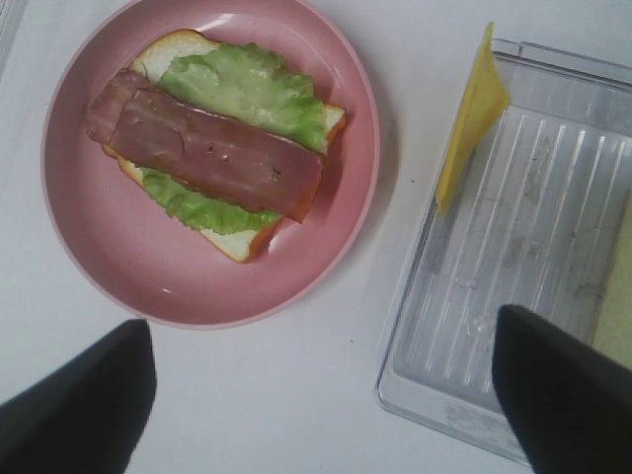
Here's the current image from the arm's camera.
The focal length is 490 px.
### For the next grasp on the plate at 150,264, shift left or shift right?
Left.

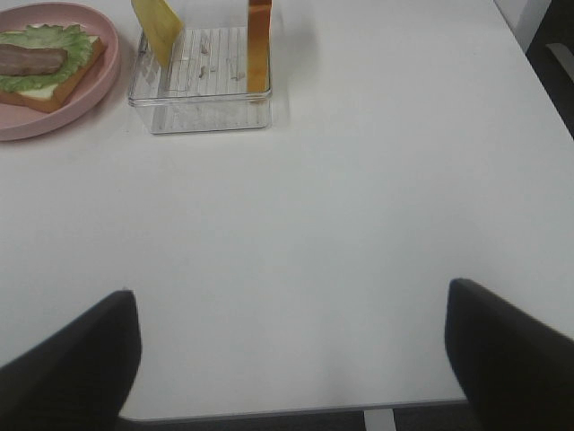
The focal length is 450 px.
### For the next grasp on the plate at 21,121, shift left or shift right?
Left.

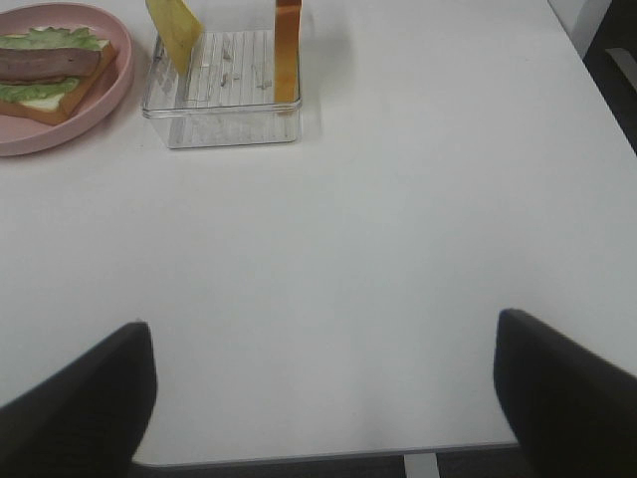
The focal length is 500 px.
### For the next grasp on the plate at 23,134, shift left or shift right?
Left.

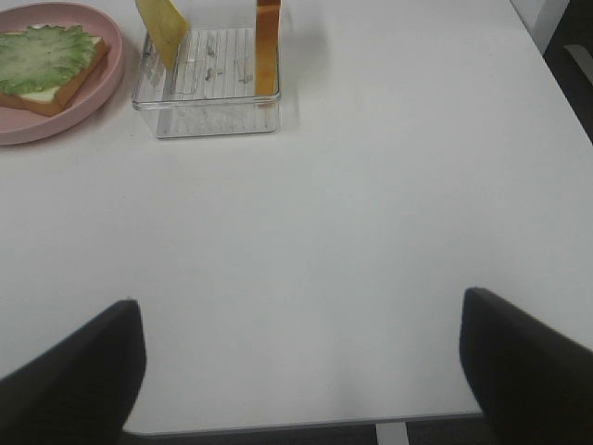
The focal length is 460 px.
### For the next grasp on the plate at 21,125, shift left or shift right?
Left.

